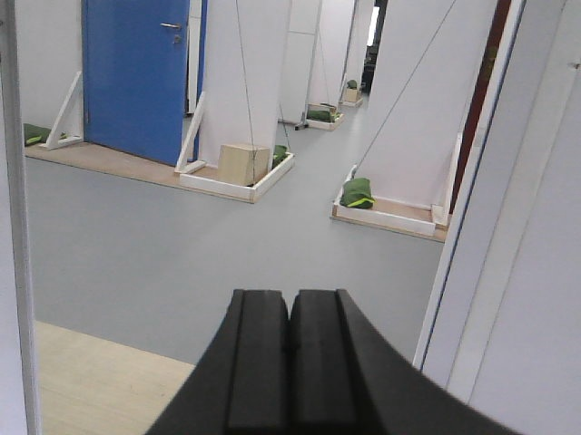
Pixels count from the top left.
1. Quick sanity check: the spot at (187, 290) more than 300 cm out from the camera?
No.
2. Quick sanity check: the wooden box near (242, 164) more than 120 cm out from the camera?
Yes.
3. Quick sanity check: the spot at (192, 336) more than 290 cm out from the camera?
No.
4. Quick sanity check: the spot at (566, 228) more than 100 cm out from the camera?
No.
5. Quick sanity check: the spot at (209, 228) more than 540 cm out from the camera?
No.
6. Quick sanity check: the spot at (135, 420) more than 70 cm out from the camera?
Yes.
